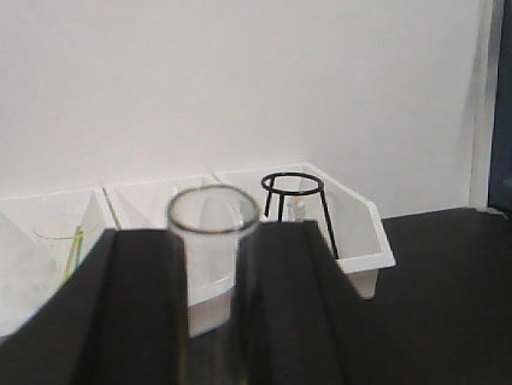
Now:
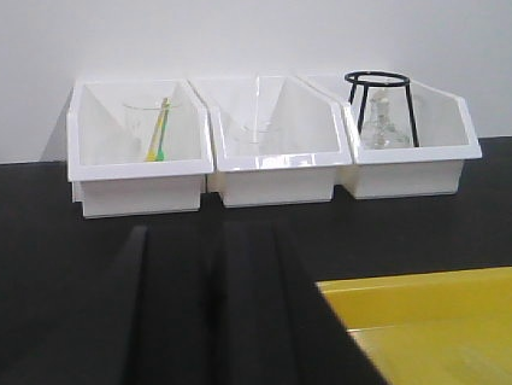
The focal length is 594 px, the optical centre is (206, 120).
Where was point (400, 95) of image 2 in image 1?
[315, 201]
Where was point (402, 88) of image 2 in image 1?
[317, 194]
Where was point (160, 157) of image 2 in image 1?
hidden
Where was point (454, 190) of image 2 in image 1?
[371, 295]
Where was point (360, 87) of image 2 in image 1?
[276, 195]
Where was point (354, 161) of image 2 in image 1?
hidden
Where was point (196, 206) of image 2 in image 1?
hidden
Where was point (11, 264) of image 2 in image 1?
out of view
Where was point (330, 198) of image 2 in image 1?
hidden
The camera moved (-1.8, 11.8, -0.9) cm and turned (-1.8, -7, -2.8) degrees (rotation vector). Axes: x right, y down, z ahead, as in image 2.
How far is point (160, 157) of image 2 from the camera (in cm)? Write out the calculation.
Match in image 1: hidden, so can't triangulate
Depth: about 75.5 cm
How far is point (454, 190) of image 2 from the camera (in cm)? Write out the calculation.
Match in image 1: (371, 295)
Lens distortion: small
Corrected for the turn = (371, 295) rotated by (1.8, 7, 2.8) degrees = (442, 292)
Disparity in y = 292 - 190 = 102 px
Pixels from centre = 292 - 120 = 172 px
Depth = (focal length * move down - pixels from centre * move ahead) / disparity = (594 * 11.8 - 172 * (-0.9)) / 102 = (7009.2 - (-154.8)) / 102 = 7164 / 102 = 70.2 cm
